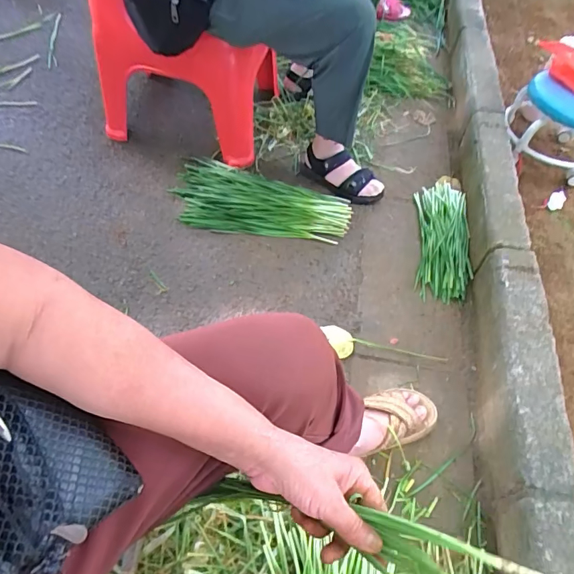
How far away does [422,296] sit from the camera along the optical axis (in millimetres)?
996

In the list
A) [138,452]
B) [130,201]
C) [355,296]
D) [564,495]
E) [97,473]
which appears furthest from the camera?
[130,201]

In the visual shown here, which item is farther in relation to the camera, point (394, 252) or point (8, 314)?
point (394, 252)

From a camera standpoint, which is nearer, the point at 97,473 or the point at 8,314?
the point at 8,314

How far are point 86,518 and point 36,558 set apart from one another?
3.6 cm

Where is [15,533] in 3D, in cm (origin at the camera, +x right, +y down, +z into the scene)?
(-17.7, 16.2, 28.5)

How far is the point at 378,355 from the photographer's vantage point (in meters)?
0.906

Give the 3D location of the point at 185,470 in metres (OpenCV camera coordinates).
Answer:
(-0.085, 0.154, 0.365)

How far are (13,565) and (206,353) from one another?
0.627 ft

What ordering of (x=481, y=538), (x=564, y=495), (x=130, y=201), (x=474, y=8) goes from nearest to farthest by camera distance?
(x=564, y=495) → (x=481, y=538) → (x=130, y=201) → (x=474, y=8)

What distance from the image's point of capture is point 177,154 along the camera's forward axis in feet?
4.103

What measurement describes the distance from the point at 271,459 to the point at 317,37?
0.807m

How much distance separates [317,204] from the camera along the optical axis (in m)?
1.093

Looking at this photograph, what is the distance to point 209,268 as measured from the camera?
3.279 ft

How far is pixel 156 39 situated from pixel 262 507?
96.6 cm

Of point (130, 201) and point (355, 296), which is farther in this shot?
point (130, 201)

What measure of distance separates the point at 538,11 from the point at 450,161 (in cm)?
86.1

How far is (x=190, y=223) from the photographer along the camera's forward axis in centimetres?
109.2

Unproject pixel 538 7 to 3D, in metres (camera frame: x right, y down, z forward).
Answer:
(0.922, -1.020, 1.683)

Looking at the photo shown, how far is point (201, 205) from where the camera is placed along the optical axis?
1.113m

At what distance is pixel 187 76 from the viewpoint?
1.078 m

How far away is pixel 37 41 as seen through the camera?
155.7 centimetres

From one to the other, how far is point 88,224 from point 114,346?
2.772 ft
